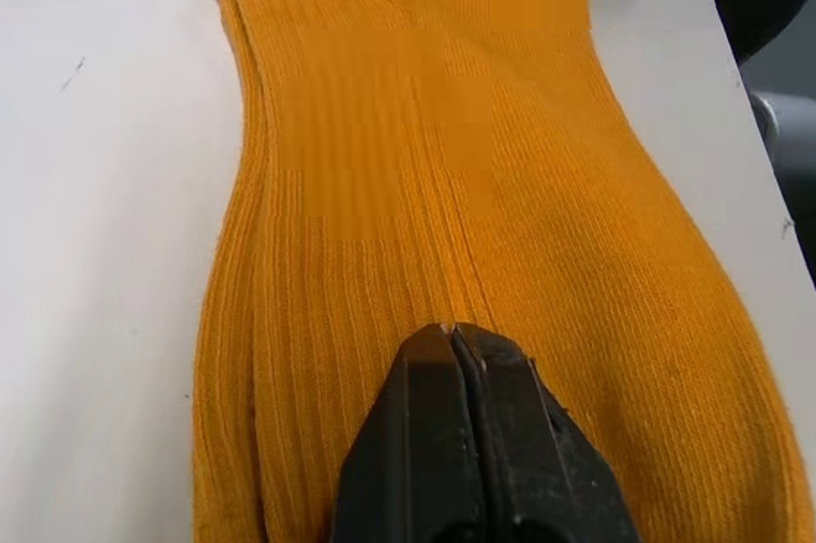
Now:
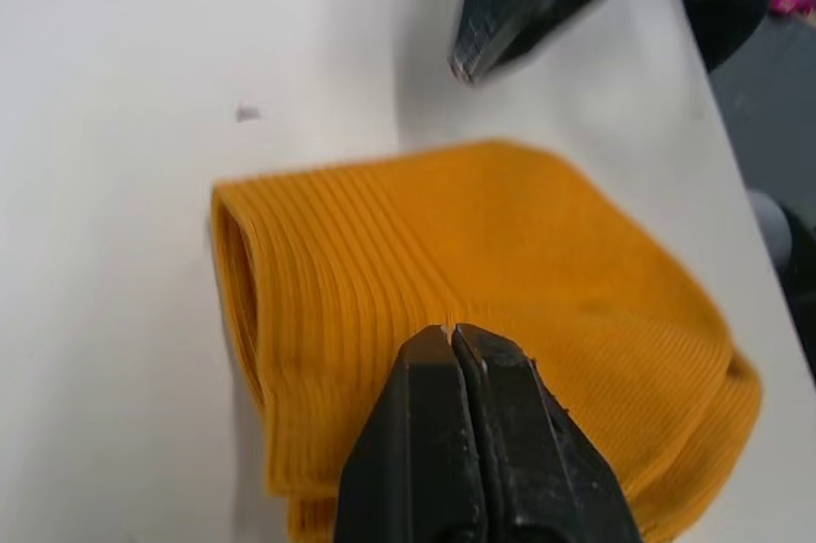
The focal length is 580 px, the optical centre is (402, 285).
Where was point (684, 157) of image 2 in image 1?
out of view
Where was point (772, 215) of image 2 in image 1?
out of view
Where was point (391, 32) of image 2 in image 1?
out of view
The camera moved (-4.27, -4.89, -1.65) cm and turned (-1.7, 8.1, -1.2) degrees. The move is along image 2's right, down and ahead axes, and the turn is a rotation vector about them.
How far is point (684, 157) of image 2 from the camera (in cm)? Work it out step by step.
Match in image 1: out of view, so can't triangulate
Depth by eye ≈ 20.3 cm
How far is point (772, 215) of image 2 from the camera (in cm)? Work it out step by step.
Match in image 1: out of view, so can't triangulate
Depth by eye ≈ 34.6 cm
